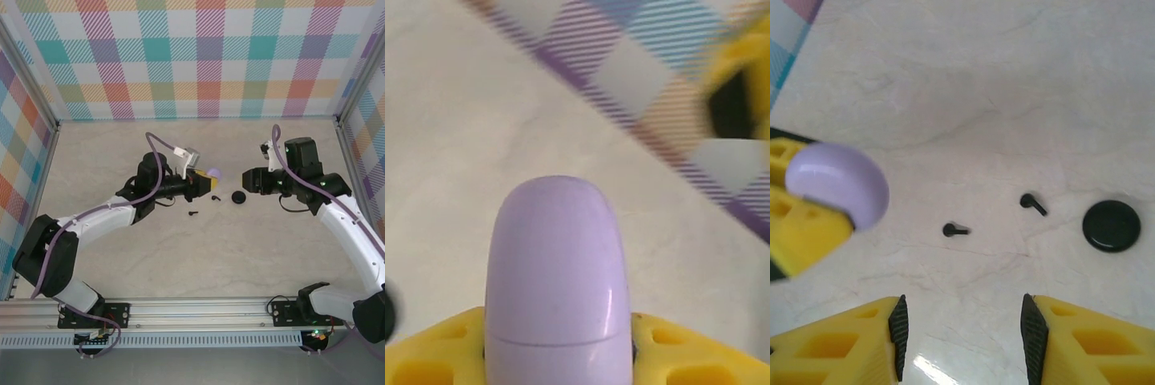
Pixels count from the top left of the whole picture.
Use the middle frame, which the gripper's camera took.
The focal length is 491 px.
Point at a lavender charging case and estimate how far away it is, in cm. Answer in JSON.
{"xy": [556, 294], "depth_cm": 6.1}
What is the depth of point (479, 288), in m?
0.355
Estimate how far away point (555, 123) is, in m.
0.553
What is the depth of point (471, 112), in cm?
48.9
